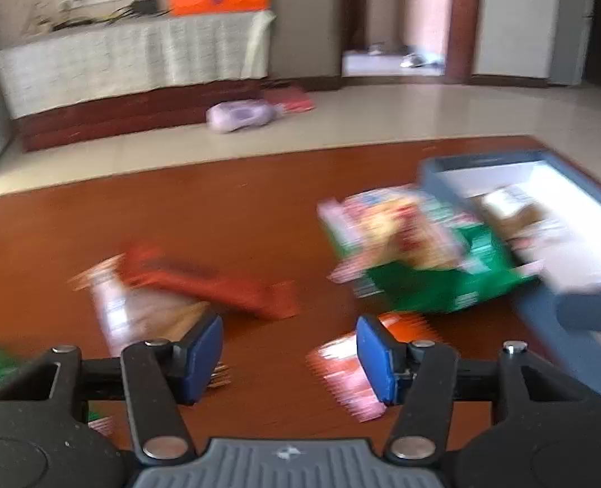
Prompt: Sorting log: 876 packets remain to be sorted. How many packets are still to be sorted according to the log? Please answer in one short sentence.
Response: There are 876 packets still to be sorted.

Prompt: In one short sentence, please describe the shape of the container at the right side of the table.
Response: The container is rectangular.

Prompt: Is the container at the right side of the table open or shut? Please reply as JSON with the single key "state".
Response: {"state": "open"}

Prompt: Which of these two is further from the camera: the surface at (492, 372), the lilac pack near (241, 116)?
Response: lilac pack near (241, 116)

Prompt: In terms of depth, which comes first from the camera: the spot near (134, 54) or the blue-rimmed white box near (588, 221)?
Response: blue-rimmed white box

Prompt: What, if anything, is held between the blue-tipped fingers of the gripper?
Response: Nothing

